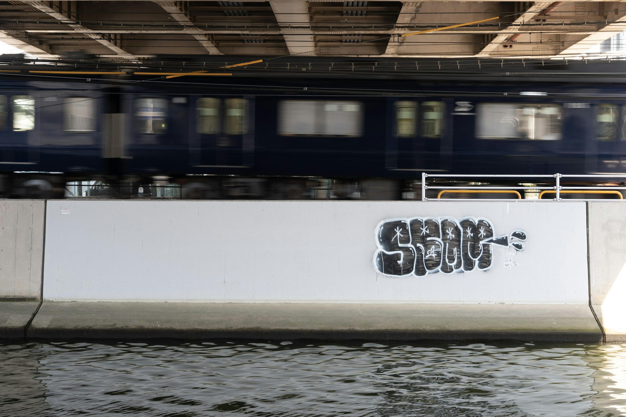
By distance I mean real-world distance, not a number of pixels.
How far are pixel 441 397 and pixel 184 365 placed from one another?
353 cm

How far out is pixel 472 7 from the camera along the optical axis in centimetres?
2408

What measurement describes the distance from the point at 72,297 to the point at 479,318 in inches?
278

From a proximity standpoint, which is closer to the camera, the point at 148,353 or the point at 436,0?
the point at 148,353

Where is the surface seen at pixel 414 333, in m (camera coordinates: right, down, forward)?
(1.66, 2.05, 10.62)

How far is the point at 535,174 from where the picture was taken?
58.3ft

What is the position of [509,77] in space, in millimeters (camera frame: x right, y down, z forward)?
(5292, -3510, 17453)

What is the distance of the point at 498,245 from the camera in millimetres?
11680

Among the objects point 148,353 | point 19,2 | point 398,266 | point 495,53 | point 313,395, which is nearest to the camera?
point 313,395

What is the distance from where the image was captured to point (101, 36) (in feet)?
91.4

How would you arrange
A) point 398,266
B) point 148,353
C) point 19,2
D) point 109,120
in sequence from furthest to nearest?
1. point 19,2
2. point 109,120
3. point 398,266
4. point 148,353

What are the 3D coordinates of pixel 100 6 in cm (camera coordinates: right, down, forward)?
(-800, -762, 2447)

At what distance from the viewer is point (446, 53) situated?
89.5ft

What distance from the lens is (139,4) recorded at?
24.2 meters

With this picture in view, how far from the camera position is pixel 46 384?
795 centimetres

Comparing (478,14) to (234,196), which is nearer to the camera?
(234,196)

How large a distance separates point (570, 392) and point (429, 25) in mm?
18328

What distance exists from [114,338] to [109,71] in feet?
30.8

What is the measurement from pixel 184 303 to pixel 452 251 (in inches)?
191

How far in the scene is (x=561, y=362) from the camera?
30.4ft

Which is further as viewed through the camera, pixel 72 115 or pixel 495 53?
pixel 495 53

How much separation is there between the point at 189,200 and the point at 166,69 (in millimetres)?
6948

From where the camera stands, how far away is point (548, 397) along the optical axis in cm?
774
